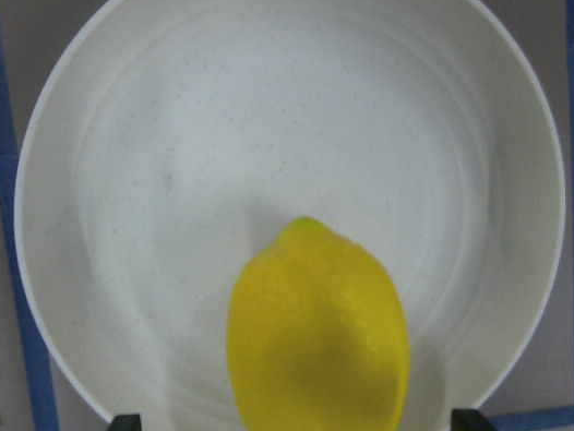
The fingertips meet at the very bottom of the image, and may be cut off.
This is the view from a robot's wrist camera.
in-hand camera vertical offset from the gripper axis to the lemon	up 25 mm
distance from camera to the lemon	155 mm
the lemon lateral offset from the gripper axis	right 8 mm
